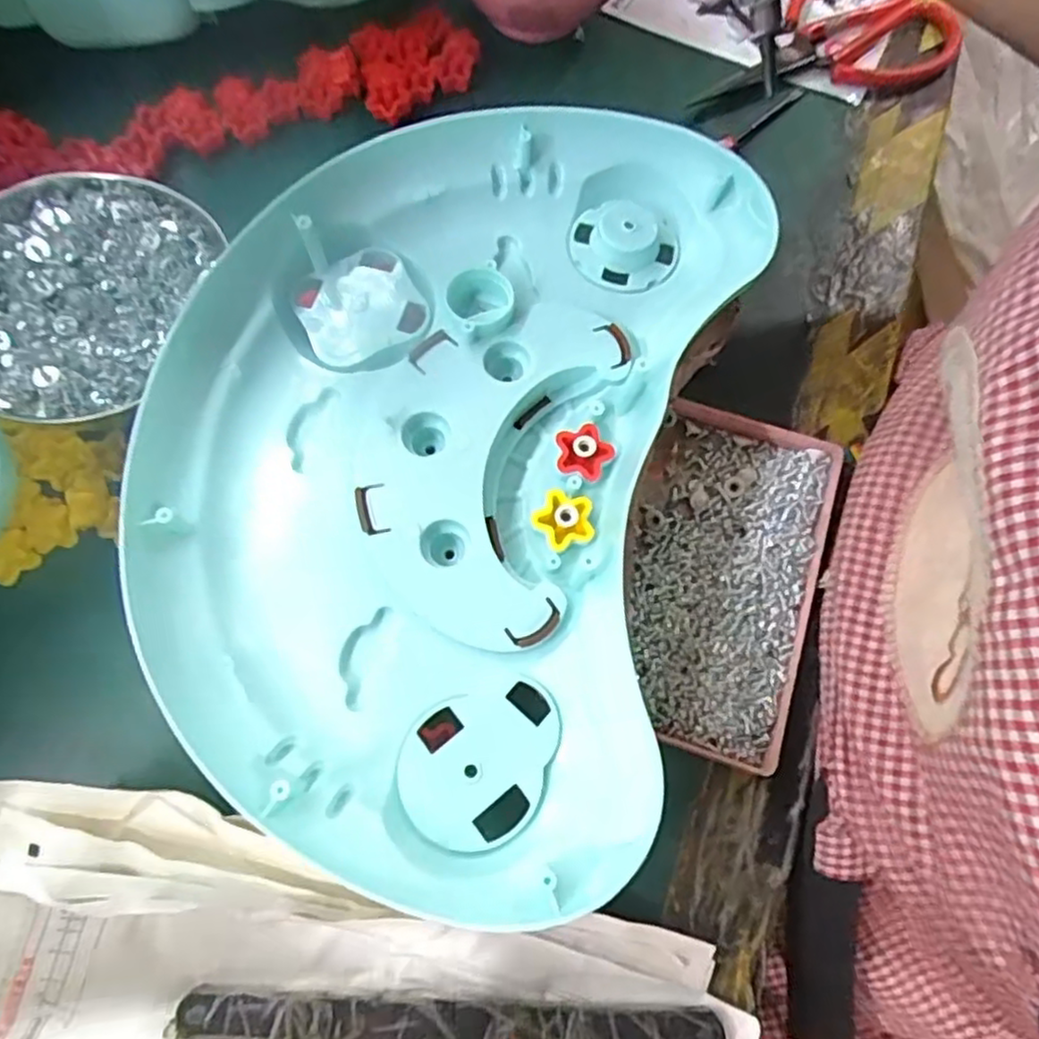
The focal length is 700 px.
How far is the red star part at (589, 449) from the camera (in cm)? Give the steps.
Edges: (558, 456), (615, 456)
True size: about 2.6 cm
Size in pixels = 615 - 558 = 57 px
Depth = focal length * true size / size in pixels = 700 * 2.6 / 57 = 31.9 cm
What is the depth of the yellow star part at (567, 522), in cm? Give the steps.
Edges: (560, 489), (560, 554)
True size: about 2.8 cm
Size in pixels = 554 - 489 = 65 px
Depth = focal length * true size / size in pixels = 700 * 2.8 / 65 = 30.2 cm
